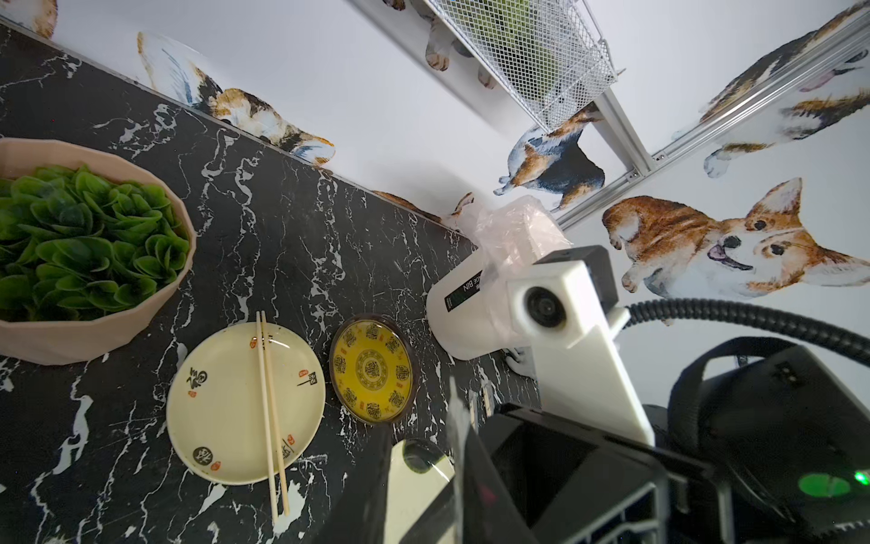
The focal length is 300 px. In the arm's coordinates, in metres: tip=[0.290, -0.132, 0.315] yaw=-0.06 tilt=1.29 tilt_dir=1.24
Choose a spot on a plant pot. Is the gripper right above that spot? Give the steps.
Plant pot: pixel (68, 341)
Spot straight below the gripper: (195, 509)
Error right in the image ~ -0.125 m
Error up in the image ~ 0.073 m
Image right, in the arm's axes = (cos(yaw), sin(yaw)) = (cos(-0.06), sin(-0.06)) = (0.998, -0.060)
Image up, in the arm's axes = (-sin(yaw), cos(yaw)) = (0.060, 0.998)
Move = error right * image right + error up * image up = -0.125 * (0.998, -0.060) + 0.073 * (0.060, 0.998) = (-0.120, 0.080) m
Target = tip + move = (0.290, -0.132) + (-0.120, 0.080) = (0.170, -0.052) m
Distance to move = sqrt((-0.120)**2 + 0.080**2) = 0.144 m
Lined up (within 0.02 m)? 0.144 >= 0.02, so no
